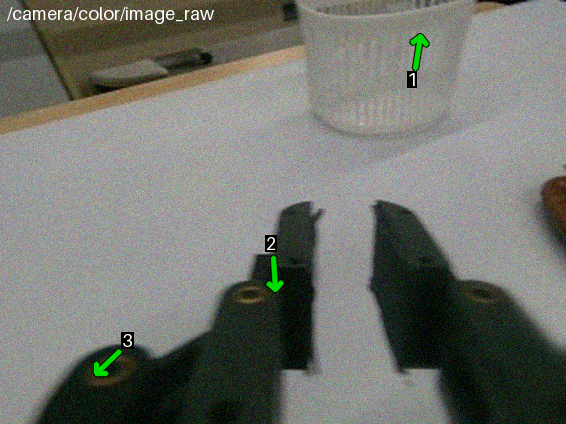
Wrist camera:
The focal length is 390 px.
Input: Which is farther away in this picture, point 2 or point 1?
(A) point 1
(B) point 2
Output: A
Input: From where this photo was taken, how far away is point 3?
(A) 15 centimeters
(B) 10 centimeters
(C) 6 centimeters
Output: C
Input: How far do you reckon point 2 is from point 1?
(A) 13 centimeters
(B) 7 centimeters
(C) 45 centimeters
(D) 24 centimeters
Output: D
